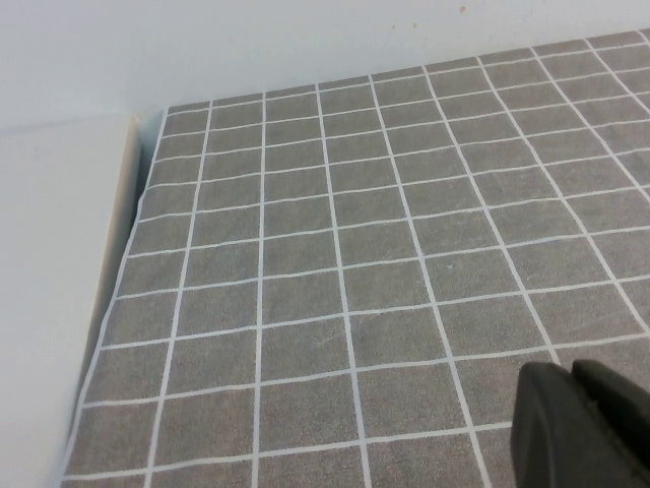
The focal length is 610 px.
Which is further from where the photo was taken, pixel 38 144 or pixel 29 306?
pixel 38 144

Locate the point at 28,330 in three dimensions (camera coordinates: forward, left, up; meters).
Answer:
(0.363, 0.171, -0.046)

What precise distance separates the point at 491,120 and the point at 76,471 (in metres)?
0.380

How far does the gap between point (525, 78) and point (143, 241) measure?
35.1 centimetres

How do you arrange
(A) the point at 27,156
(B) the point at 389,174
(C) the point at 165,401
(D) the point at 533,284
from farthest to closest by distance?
(A) the point at 27,156 → (B) the point at 389,174 → (D) the point at 533,284 → (C) the point at 165,401

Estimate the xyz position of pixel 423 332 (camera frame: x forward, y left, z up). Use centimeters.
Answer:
(32.7, -5.4, -4.3)

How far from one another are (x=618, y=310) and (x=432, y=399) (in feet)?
0.372

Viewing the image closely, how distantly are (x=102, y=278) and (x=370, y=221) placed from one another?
0.177 metres

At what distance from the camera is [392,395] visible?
29.9 cm

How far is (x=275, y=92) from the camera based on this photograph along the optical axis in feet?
1.881

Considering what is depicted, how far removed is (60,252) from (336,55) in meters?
0.300

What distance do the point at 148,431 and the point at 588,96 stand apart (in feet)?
1.377

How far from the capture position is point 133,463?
287 millimetres

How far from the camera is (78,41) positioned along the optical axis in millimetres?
524

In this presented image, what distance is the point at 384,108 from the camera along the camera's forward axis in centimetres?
52.5

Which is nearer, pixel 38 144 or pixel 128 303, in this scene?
pixel 128 303

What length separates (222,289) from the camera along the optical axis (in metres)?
0.372

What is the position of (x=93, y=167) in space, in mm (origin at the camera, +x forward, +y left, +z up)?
(502, 185, 69)

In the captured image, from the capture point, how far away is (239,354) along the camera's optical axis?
331mm

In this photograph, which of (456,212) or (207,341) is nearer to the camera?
(207,341)

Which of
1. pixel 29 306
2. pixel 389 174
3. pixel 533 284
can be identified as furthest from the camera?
pixel 389 174

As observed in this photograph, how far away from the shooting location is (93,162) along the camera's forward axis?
50.8 cm

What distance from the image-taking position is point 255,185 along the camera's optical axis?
45.7 cm
